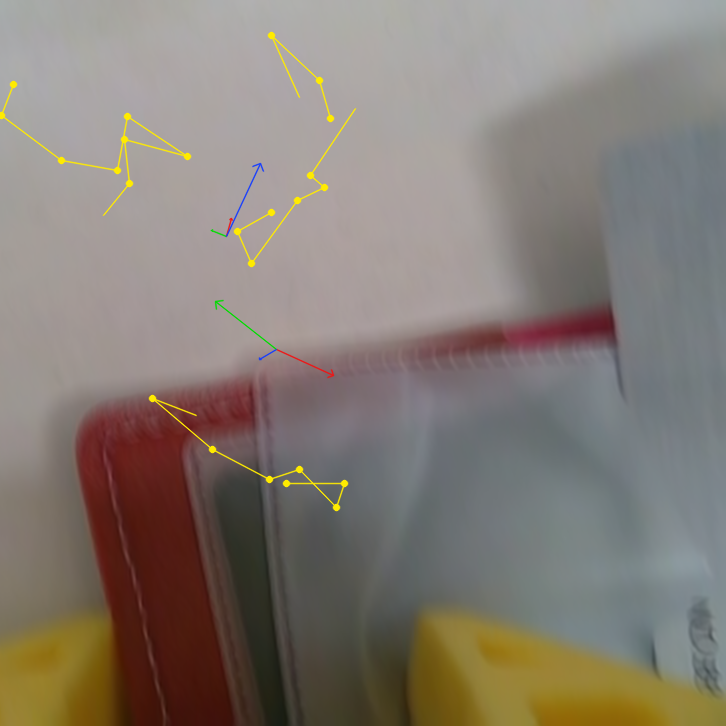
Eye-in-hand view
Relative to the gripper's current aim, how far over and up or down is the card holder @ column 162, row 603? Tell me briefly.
Approximately 1.2 cm to the left and 0.9 cm up.

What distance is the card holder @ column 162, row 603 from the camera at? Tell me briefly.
It's roughly 8.8 cm from the lens.

